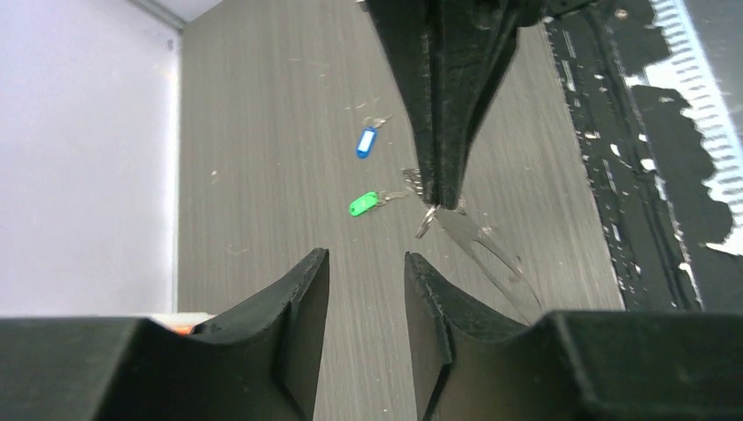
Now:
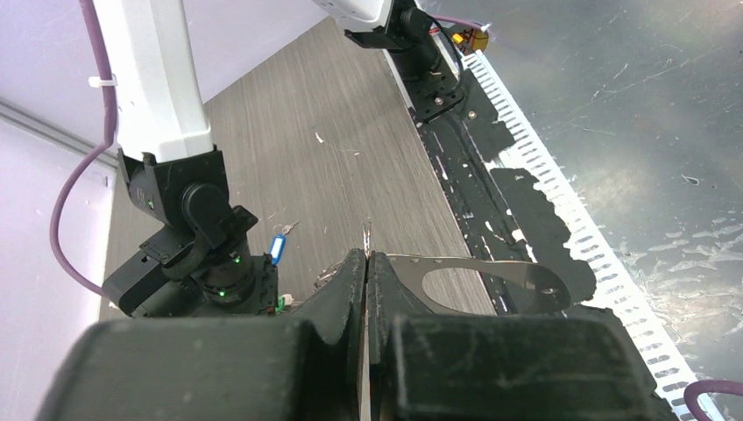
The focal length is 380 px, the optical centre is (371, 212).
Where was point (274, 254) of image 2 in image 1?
[363, 148]
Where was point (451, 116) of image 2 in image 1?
[592, 13]
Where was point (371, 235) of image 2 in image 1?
[476, 141]
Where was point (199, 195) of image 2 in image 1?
moved
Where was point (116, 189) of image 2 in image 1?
[185, 55]
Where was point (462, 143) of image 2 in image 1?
[600, 49]
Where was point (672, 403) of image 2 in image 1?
out of view
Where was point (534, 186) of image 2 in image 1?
[684, 112]
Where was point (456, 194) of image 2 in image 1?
[583, 109]
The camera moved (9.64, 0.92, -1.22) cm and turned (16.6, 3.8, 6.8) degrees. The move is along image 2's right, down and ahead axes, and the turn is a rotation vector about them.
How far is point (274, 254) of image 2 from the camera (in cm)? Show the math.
In image 1: (363, 148)
Lens distortion: small
With the camera's turn undone = (363, 148) rotated by (-16.6, -3.8, -6.8) degrees = (337, 262)
Shift in x = 337 - 274 = 63 px
Pixels from centre = 337 - 371 = -34 px
Depth = (focal length · move right - pixels from centre · move ahead) / shift = (380 · 9.64 - (-34) · (-1.22)) / 63 = (3663.2 - 41.48) / 63 = 3621.72 / 63 = 57.5 cm
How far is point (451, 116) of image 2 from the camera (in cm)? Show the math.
In image 1: (592, 13)
Lens distortion: small
With the camera's turn undone = (592, 13) rotated by (-16.6, -3.8, -6.8) degrees = (524, 122)
Shift in x = 524 - 451 = 73 px
Pixels from centre = 524 - 371 = 153 px
Depth = (focal length · move right - pixels from centre · move ahead) / shift = (380 · 9.64 - 153 · (-1.22)) / 73 = (3663.2 - (-186.66)) / 73 = 3849.86 / 73 = 52.7 cm
